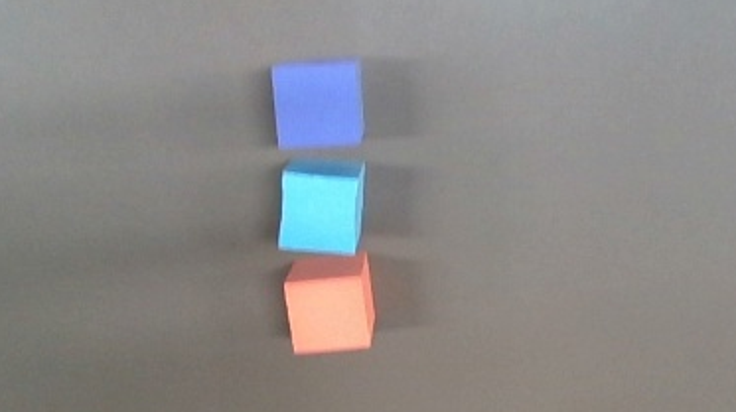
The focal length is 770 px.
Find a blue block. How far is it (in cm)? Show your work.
Position in the image: (320, 113)
Edges: (275, 106), (362, 102)
Apparent size = √((362 − 275)² + (106 − 102)²) = 87 px
Physical size ≈ 6.4 cm
Distance = focal length × physical size ÷ apparent size = 770 × 6.4 ÷ 87 = 56.6 cm
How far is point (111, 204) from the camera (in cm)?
64.5
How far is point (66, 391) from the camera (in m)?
0.698
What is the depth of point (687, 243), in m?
0.651
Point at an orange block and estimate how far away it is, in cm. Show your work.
Position in the image: (328, 292)
Edges: (287, 307), (372, 300)
Apparent size = √((372 − 287)² + (307 − 300)²) = 85 px
Physical size ≈ 6.7 cm
Distance = focal length × physical size ÷ apparent size = 770 × 6.7 ÷ 85 = 60.7 cm
